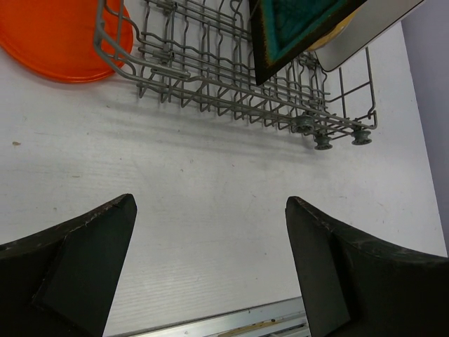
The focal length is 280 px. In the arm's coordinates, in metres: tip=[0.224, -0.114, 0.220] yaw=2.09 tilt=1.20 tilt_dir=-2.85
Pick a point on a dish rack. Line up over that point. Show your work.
Dish rack: at (193, 59)
Spot straight below the gripper: (128, 223)
Gap right in the picture ≈ 0.070 m
Gap up in the picture ≈ 0.240 m
Picture right, in the arm's axes = (cos(yaw), sin(yaw)) = (cos(2.09), sin(2.09)) = (-0.496, 0.868)
Picture up, in the arm's axes = (-sin(yaw), cos(yaw)) = (-0.868, -0.496)
Move = gap right * picture right + gap up * picture up = 0.070 * (-0.496, 0.868) + 0.240 * (-0.868, -0.496) = (-0.243, -0.058) m
Goal = tip + move = (0.224, -0.114) + (-0.243, -0.058) = (-0.019, -0.172) m
Distance to move = sqrt((-0.243)^2 + (-0.058)^2) = 0.250 m
Lined up to begin with (within 0.02 m)? 0.250 >= 0.02, so no
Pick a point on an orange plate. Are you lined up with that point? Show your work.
Orange plate: at (47, 34)
Spot straight below the gripper: (128, 223)
Gap right in the picture ≈ -0.113 m
Gap up in the picture ≈ 0.210 m
Picture right, in the arm's axes = (cos(yaw), sin(yaw)) = (cos(2.09), sin(2.09)) = (-0.496, 0.868)
Picture up, in the arm's axes = (-sin(yaw), cos(yaw)) = (-0.868, -0.496)
Move = gap right * picture right + gap up * picture up = -0.113 * (-0.496, 0.868) + 0.210 * (-0.868, -0.496) = (-0.126, -0.202) m
Goal = tip + move = (0.224, -0.114) + (-0.126, -0.202) = (0.098, -0.316) m
Distance to move = sqrt((-0.126)^2 + (-0.202)^2) = 0.238 m
Lined up (within 0.02 m)? 0.238 >= 0.02, so no
